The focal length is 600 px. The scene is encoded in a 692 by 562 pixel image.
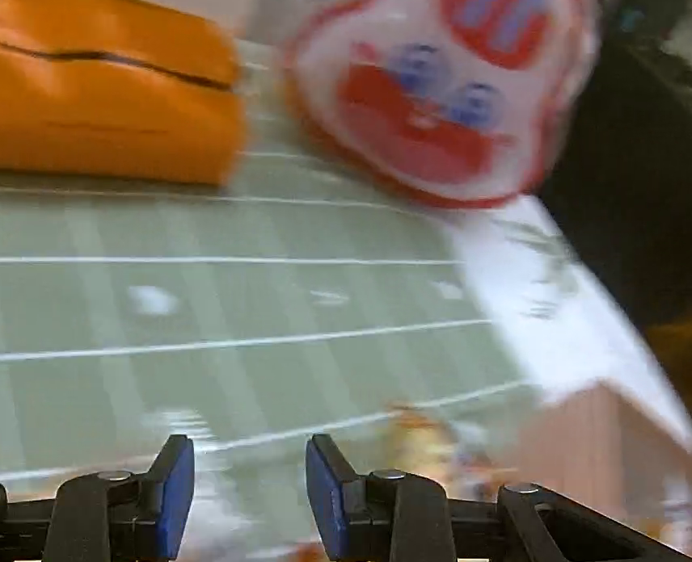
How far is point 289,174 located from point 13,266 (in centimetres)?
19.4

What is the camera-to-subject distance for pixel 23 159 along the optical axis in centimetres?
25.2

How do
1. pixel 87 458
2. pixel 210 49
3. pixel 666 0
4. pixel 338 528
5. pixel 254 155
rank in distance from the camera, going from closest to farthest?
pixel 338 528
pixel 87 458
pixel 210 49
pixel 254 155
pixel 666 0

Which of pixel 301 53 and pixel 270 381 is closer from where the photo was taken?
pixel 270 381

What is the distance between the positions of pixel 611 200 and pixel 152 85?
80.11 inches

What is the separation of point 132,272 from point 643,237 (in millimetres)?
1999

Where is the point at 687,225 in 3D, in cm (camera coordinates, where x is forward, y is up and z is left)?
(177.2, 18.8, -114.2)

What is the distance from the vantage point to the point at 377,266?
1.188ft

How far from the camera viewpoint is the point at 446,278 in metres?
0.393

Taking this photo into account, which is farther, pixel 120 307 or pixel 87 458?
pixel 120 307

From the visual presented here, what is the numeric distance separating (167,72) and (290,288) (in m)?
0.127

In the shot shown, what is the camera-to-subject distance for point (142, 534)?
9.0 centimetres

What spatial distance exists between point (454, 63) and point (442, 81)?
0.048 ft

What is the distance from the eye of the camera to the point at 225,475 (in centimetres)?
22.0

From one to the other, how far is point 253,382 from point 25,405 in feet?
0.326

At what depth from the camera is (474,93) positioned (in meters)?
0.385

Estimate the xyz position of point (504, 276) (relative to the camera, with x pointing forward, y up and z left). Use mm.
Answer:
(437, 4, -117)

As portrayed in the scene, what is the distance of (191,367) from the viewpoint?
0.244m

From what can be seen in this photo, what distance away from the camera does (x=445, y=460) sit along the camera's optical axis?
245mm

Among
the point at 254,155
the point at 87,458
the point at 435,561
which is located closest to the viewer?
the point at 435,561

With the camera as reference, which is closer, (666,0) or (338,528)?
(338,528)

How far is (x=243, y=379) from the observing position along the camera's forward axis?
0.256 metres

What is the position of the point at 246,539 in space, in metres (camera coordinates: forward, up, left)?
(0.206, -0.095, 0.035)
